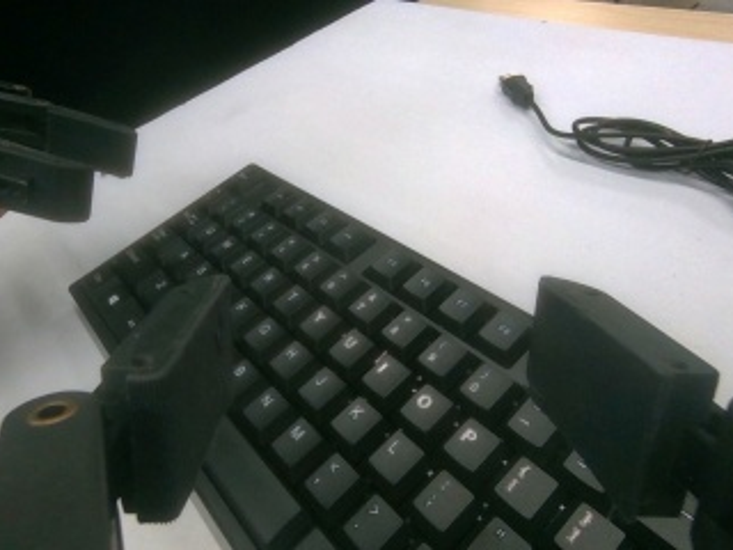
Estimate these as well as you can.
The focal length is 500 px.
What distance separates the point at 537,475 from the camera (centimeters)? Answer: 14.4 cm
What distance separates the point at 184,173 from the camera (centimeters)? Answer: 34.6 cm
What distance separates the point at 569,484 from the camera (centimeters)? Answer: 14.4 cm
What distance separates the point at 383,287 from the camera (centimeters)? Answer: 21.1 cm
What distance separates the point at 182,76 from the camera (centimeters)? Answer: 47.2 cm
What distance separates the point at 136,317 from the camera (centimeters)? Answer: 22.5 cm
